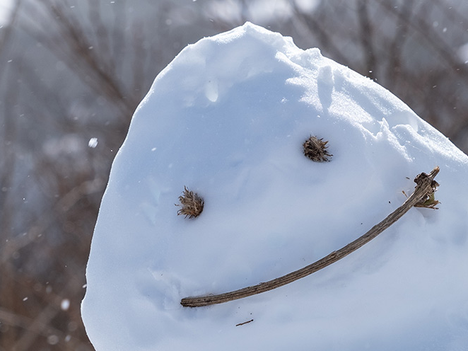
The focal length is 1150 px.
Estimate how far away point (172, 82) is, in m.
0.781
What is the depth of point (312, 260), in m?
0.731
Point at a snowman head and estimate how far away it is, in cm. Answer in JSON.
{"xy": [278, 213], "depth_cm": 73.2}
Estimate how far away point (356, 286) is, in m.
0.734
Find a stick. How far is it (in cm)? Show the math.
Location: (334, 256)
Edges: (183, 306), (437, 182)
Apparent size = sqrt((437 - 183)^2 + (306 - 182)^2) = 283 px
Physical size ≈ 17.9 cm
Depth = focal length * physical size / apparent size = 1150 * 17.9 / 283 = 72.7 cm
